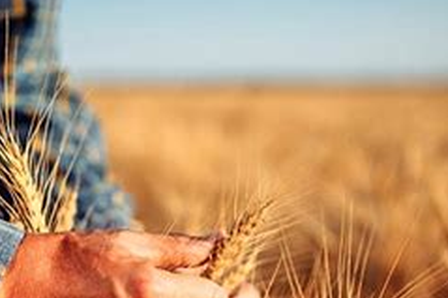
The depth at the wheat ear at (x=237, y=248) is 71 cm.
The actual distance between the wheat ear at (x=237, y=248) and the point at (x=23, y=205) is close to 14 cm.
In camera coordinates, the point at (x=190, y=250) has a depth of 72 cm.
